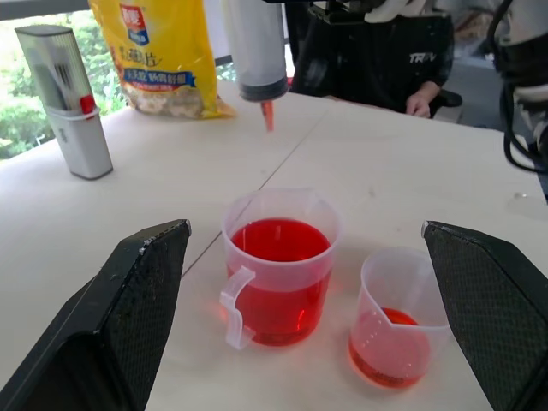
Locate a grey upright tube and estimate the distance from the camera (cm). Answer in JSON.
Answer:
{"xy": [68, 102], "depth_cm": 40.6}

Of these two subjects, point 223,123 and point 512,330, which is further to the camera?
point 223,123

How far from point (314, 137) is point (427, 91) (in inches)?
22.06

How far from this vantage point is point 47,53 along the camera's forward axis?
0.377m

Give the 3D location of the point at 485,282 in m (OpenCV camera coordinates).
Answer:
(0.045, 0.016, 0.071)

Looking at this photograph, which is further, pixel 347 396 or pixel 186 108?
pixel 186 108

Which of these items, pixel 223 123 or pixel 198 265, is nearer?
pixel 198 265

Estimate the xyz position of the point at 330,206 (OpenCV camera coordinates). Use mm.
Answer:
(46, -2, 277)

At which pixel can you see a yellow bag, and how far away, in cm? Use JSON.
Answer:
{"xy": [158, 54], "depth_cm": 54.6}

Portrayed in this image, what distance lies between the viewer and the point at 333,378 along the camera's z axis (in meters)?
0.268

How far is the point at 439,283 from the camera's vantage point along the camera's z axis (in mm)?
92

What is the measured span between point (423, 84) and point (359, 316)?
3.072 ft

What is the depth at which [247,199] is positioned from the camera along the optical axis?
282 millimetres

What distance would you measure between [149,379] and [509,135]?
1.081ft

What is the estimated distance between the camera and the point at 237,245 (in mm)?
283

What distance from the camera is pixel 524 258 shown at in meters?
0.069

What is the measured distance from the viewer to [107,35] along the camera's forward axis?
56.4 centimetres

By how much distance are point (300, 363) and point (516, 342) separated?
0.781ft

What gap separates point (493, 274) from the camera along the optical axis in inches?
2.69
